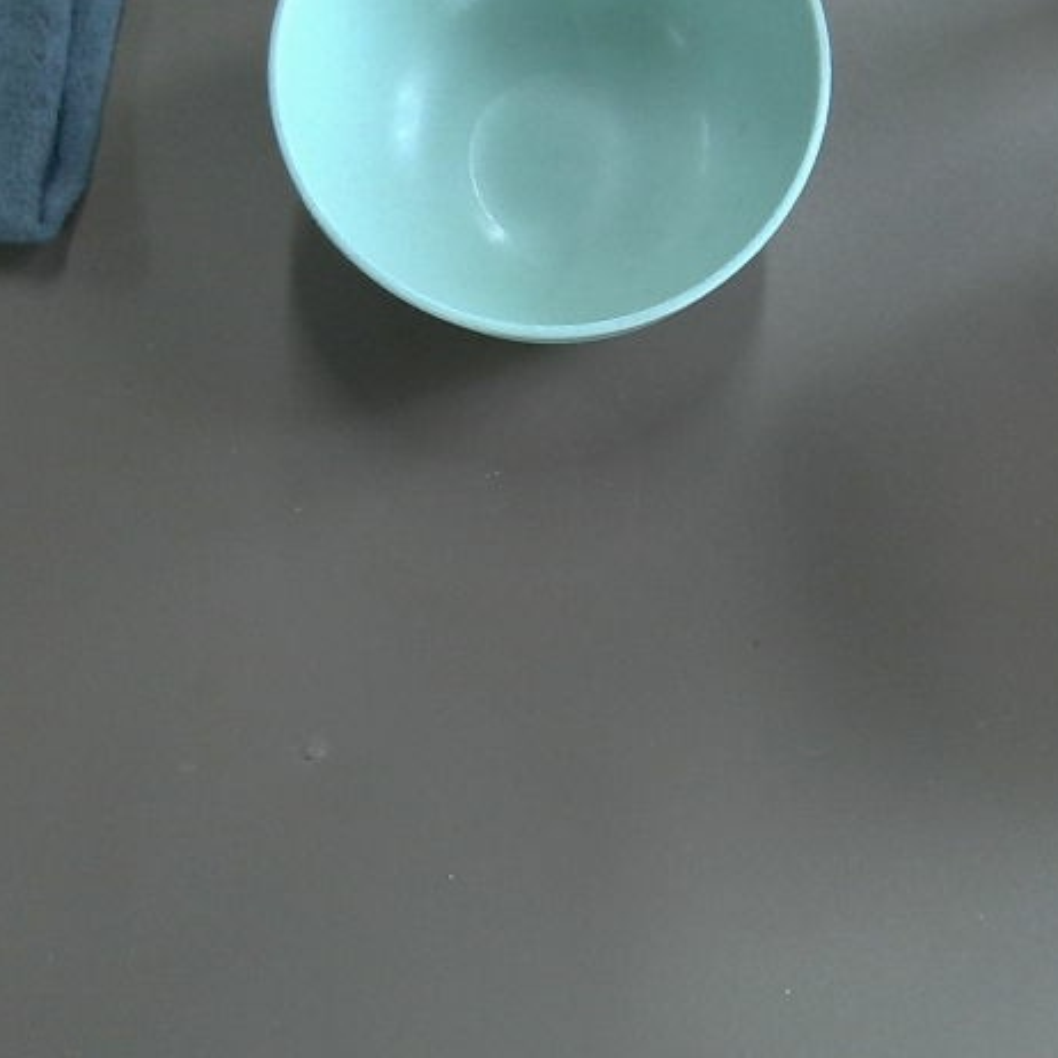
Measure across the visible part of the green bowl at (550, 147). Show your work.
Physical size ≈ 12.6 cm
Edge pixels: (282, 149), (816, 149)
Apparent size = 816 − 282 = 534 px
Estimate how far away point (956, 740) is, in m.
0.295
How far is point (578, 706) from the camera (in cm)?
29.3
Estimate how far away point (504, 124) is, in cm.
30.1
